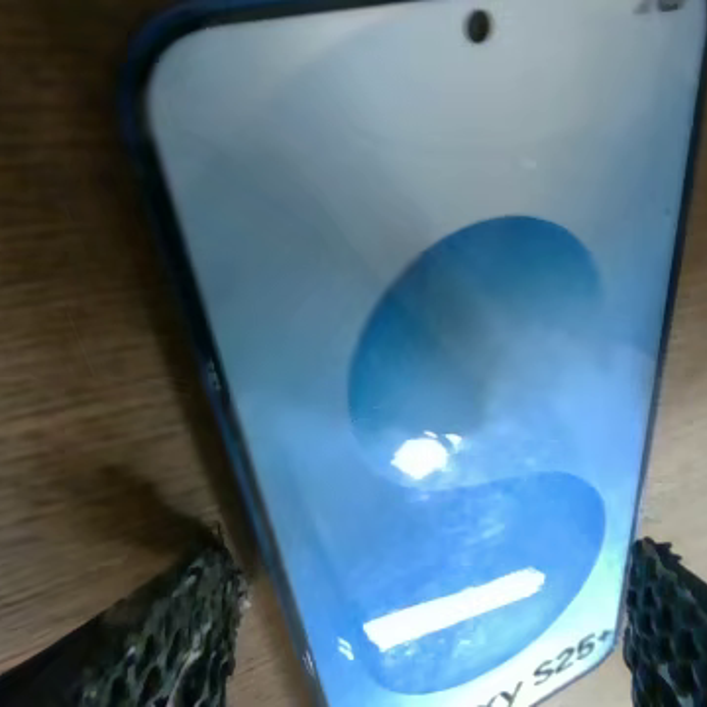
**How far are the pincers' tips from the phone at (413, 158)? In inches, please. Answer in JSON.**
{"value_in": 2.4}

